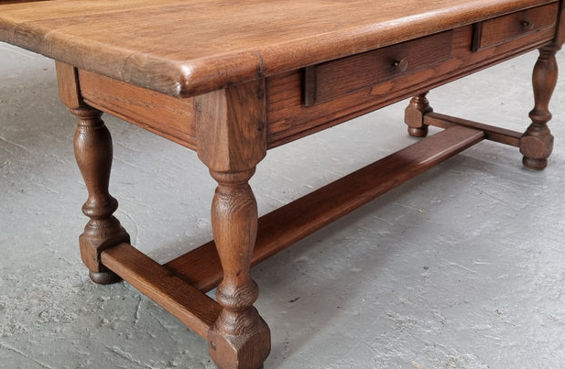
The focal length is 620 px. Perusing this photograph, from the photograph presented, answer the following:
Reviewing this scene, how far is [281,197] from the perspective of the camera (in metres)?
1.99

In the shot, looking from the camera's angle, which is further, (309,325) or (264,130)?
(309,325)

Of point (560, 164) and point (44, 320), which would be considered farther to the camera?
point (560, 164)

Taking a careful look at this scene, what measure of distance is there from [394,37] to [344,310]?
635 mm

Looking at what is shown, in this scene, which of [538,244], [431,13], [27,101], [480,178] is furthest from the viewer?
[27,101]

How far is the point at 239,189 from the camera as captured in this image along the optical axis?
1.05 meters

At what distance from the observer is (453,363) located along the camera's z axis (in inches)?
48.7

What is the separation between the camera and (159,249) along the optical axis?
1682 millimetres

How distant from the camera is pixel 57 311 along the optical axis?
4.63 feet

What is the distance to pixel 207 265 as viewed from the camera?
1394mm

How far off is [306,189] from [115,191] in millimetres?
627

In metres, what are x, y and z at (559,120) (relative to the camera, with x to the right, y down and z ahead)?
(1.24, -0.29, 2.74)

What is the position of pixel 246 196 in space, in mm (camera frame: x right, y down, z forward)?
(-62, 20, 1067)

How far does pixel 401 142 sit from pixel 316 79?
1472 millimetres

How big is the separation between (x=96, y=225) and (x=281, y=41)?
0.76m

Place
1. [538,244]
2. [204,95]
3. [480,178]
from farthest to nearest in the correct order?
[480,178], [538,244], [204,95]

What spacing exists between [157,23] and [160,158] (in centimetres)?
123

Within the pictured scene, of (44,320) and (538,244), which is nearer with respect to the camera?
(44,320)

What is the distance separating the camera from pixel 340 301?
145 cm

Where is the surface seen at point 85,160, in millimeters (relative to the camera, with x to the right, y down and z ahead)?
(-446, -54, 1401)

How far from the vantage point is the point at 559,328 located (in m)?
1.34

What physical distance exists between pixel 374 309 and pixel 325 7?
0.68 m

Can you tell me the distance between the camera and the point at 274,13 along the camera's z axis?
49.2 inches
